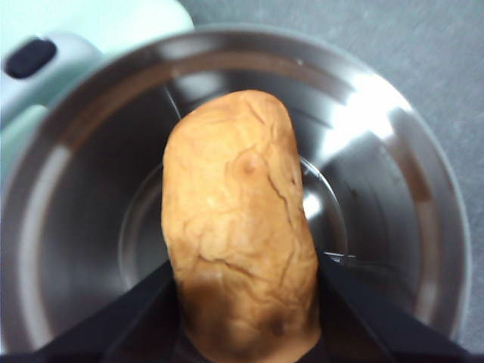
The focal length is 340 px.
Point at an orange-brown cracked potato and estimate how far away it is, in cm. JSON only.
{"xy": [236, 231], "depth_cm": 9.6}
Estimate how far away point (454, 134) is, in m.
0.279
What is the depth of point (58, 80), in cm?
14.9
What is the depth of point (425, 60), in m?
0.298
